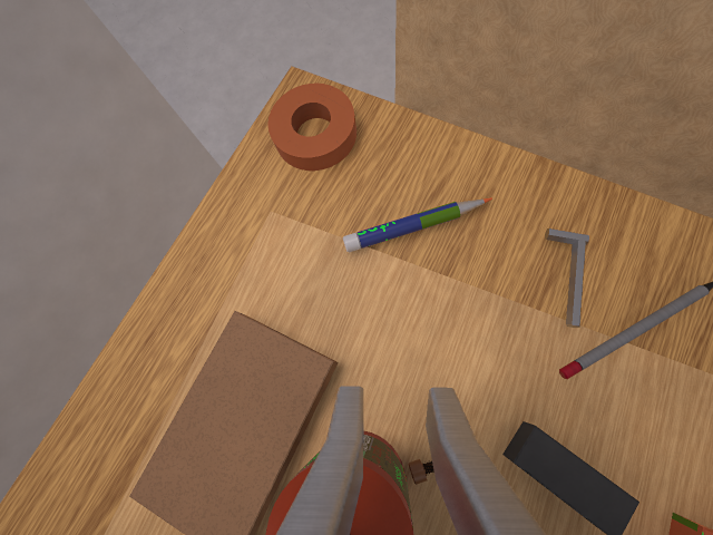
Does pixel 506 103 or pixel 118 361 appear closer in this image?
pixel 118 361

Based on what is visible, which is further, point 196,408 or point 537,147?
point 537,147

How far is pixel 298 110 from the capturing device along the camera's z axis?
0.984ft

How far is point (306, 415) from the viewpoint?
0.743ft

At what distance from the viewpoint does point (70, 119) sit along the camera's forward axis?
1.548 feet

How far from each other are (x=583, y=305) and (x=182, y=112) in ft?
4.694

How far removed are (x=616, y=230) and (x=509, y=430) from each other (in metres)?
0.161

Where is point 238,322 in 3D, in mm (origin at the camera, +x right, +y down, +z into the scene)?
(-78, 37, 247)

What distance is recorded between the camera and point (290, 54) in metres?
1.338

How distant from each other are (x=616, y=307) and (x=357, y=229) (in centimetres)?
18.7

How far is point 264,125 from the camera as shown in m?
0.319

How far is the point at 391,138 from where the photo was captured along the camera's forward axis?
30.3cm

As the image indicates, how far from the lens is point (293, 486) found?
0.497 ft

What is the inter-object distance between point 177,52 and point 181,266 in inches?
57.76

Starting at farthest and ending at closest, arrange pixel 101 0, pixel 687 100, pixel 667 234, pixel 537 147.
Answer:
pixel 101 0
pixel 537 147
pixel 687 100
pixel 667 234

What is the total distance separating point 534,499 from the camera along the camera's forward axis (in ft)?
0.729

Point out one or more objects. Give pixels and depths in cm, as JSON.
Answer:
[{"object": "hex key", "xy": [575, 271], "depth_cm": 25.1}, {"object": "bolt", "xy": [420, 470], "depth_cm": 22.1}, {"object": "block", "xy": [572, 479], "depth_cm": 20.4}, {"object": "pen", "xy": [635, 330], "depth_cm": 23.7}, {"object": "bottle", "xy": [374, 496], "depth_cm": 14.3}, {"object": "marker", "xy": [410, 224], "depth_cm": 26.7}]

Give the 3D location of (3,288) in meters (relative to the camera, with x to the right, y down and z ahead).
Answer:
(-0.465, 0.027, 0.486)
